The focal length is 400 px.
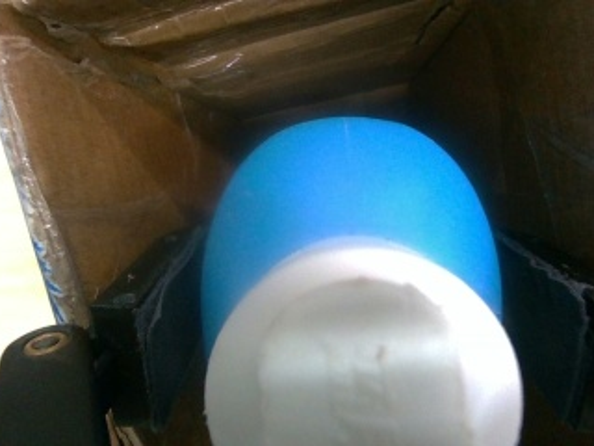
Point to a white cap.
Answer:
(359, 279)

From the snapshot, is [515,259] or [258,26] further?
[258,26]

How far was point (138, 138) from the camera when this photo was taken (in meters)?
0.102

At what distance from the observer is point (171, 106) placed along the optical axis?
0.125 meters

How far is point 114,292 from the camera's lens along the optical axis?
0.219 feet

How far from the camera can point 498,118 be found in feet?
0.349

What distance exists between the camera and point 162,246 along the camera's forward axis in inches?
3.33

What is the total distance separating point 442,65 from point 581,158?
8.2cm

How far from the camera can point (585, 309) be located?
0.203ft

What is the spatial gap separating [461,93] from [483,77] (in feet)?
0.063

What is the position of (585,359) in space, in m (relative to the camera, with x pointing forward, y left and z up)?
(0.062, -0.045, -0.022)

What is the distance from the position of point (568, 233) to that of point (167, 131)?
0.340 ft

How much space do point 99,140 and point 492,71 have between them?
0.324ft

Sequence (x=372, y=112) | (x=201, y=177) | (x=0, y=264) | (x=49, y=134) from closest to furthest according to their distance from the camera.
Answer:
(x=49, y=134), (x=201, y=177), (x=372, y=112), (x=0, y=264)

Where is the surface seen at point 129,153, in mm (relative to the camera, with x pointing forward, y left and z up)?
(97, 40, 17)

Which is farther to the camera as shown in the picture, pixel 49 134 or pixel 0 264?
pixel 0 264

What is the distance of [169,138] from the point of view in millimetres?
119

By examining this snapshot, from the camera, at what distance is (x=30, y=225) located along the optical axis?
69mm
